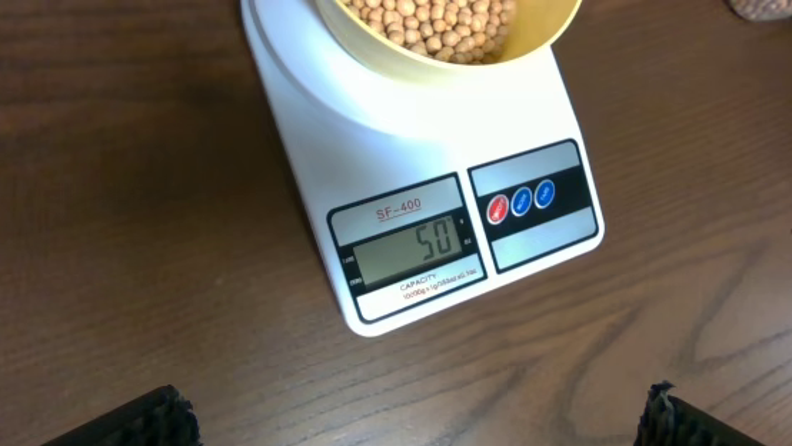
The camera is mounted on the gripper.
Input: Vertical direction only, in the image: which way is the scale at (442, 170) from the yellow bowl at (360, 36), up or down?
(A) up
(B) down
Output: (B) down
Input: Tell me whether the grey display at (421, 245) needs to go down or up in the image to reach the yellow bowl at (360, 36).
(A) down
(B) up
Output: (B) up
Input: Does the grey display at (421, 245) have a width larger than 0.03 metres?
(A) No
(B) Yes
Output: (A) No
